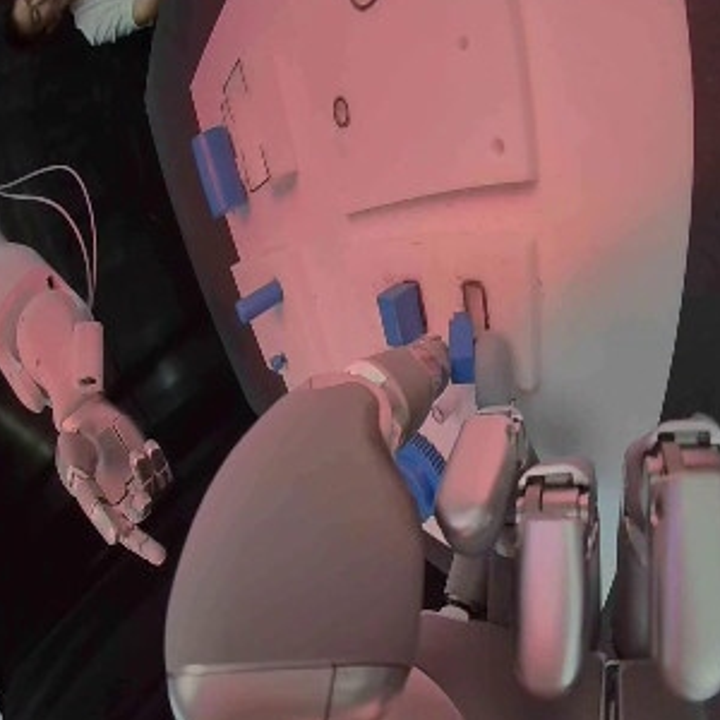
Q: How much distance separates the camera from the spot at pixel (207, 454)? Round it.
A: Approximately 113 centimetres.
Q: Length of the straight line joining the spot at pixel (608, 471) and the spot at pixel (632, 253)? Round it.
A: 8 centimetres or so.
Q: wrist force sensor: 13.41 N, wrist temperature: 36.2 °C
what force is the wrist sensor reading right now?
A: the wrist force sensor is reading 13.41 N.
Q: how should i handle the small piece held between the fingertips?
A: keep a light but steady pinch on it and line it up with its slot before pushing it in gently.
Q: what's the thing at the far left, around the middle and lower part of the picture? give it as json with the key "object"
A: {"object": "robot arm with a hand"}
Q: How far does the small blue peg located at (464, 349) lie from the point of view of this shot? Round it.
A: Approximately 13 centimetres.
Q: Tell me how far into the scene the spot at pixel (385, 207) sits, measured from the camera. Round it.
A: Estimated at 16 centimetres.
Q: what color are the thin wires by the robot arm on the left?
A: white
